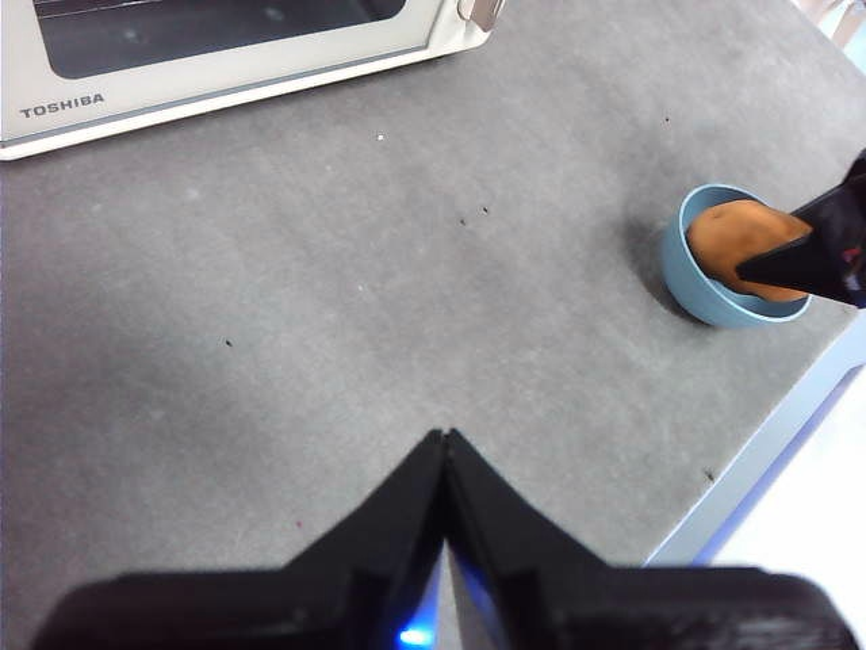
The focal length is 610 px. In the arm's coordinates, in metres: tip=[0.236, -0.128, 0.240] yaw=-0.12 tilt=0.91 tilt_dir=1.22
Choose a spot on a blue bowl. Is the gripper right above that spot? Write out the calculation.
Blue bowl: at (723, 308)
Where the gripper would land: (317, 599)
Offset right in the image ≈ 0.264 m
Offset up in the image ≈ 0.196 m
Image right, in the arm's axes = (cos(yaw), sin(yaw)) = (cos(-0.12), sin(-0.12)) = (0.993, -0.120)
Image up, in the arm's axes = (-sin(yaw), cos(yaw)) = (0.120, 0.993)
Move = offset right × image right + offset up × image up = 0.264 × (0.993, -0.120) + 0.196 × (0.120, 0.993) = (0.286, 0.163) m
Target = tip + move = (0.236, -0.128) + (0.286, 0.163) = (0.522, 0.035) m
Length of the move = √(0.286² + 0.163²) = 0.329 m
Lined up (within 0.02 m)? 0.329 ≥ 0.02, so no
